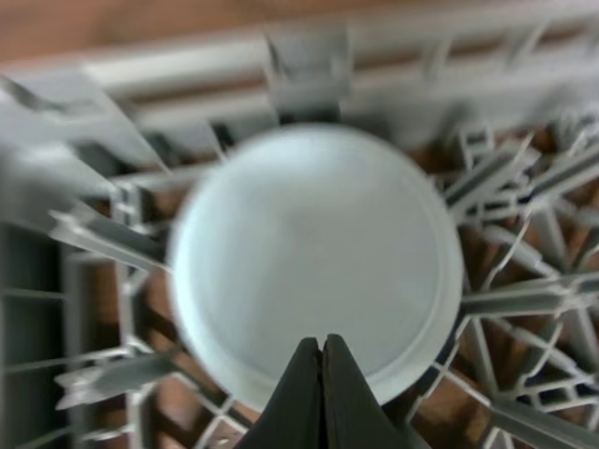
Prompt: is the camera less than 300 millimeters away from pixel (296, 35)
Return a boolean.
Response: True

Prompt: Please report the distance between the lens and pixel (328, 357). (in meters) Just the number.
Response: 0.080

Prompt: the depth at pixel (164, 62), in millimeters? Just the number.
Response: 146

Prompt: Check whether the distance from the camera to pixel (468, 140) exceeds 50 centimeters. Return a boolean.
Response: False

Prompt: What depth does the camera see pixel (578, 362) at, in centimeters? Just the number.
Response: 20.1

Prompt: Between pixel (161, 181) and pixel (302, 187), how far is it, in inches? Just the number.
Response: 3.9

